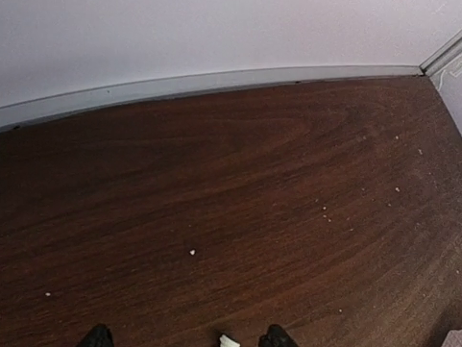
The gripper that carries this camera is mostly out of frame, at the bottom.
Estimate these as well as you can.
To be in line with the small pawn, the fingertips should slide 3.2 centimeters right.
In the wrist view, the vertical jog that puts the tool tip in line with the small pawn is 12.0 centimeters down.
